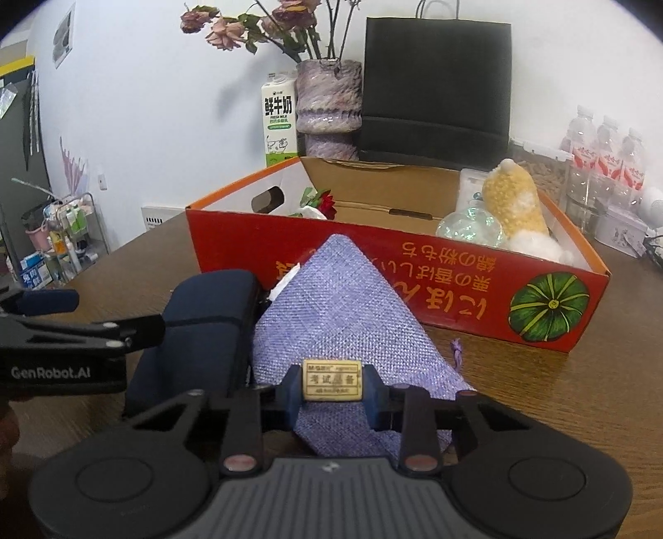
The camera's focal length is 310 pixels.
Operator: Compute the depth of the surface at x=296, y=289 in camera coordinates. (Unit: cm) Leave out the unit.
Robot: 19.5
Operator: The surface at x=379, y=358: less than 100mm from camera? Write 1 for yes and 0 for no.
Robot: 0
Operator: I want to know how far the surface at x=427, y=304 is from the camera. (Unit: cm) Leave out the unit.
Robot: 20.6
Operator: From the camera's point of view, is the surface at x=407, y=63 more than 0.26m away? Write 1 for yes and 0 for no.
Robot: 1
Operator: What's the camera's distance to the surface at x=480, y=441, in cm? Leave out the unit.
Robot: 6.2
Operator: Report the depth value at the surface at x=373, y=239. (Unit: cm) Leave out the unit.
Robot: 19.1
